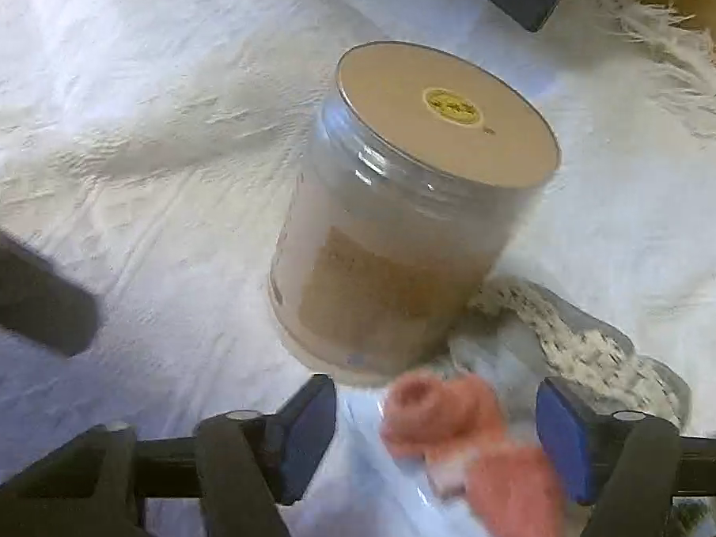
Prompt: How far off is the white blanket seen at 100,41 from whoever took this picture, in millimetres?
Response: The depth is 254 mm.

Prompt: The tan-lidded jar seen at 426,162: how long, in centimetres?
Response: It's about 11.8 cm long.

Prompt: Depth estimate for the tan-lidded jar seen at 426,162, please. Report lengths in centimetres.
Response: I'd estimate 15.0 cm.

